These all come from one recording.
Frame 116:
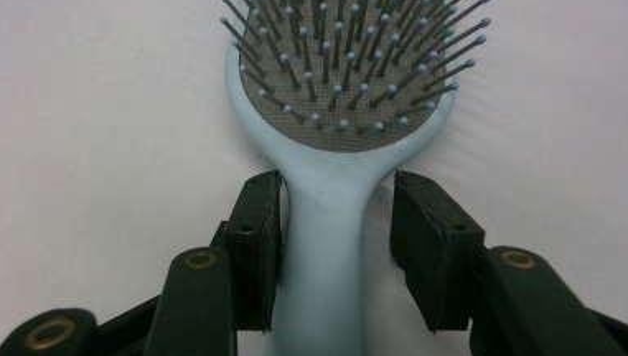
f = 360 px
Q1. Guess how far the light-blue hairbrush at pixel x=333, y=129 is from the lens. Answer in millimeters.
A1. 90mm

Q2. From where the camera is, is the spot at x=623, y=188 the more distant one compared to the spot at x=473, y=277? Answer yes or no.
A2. Yes

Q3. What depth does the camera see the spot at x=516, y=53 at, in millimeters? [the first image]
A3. 128mm

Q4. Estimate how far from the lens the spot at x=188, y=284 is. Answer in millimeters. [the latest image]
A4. 60mm

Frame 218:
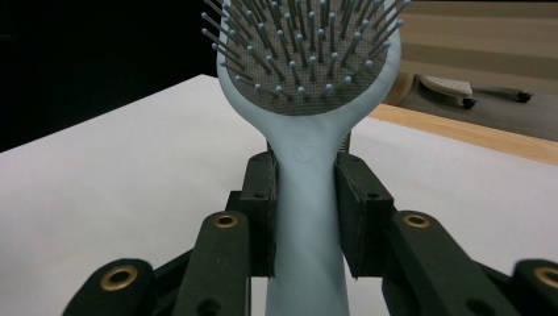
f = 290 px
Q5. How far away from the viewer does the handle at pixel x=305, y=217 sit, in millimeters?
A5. 81mm

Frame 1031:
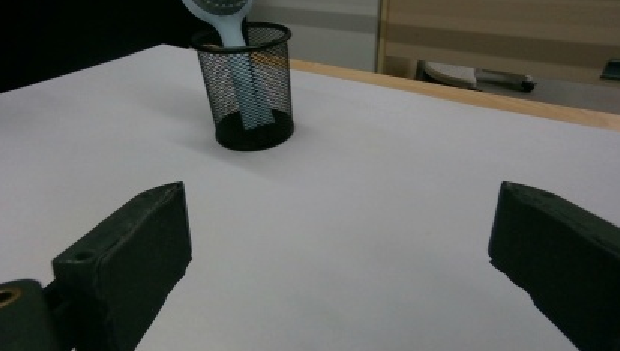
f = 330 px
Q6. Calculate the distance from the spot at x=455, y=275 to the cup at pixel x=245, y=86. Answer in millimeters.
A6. 213mm

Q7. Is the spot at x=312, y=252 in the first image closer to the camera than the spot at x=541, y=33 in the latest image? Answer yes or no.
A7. Yes

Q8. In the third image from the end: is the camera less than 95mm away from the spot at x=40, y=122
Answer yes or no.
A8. No

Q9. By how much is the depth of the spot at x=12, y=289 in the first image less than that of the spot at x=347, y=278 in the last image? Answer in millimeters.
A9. 91mm

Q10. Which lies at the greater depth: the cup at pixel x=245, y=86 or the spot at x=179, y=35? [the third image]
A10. The spot at x=179, y=35

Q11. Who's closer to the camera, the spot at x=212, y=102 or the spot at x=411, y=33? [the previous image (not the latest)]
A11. The spot at x=212, y=102

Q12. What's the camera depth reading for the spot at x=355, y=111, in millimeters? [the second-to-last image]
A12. 86mm

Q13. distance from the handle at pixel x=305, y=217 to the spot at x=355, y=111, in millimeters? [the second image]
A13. 35mm

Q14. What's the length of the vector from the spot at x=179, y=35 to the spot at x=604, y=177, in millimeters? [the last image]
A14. 1025mm

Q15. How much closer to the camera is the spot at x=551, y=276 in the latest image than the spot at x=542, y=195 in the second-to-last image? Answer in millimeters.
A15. 198mm

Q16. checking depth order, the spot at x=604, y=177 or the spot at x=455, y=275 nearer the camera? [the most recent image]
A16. The spot at x=455, y=275

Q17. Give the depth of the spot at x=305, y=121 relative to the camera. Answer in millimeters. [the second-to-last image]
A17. 84mm

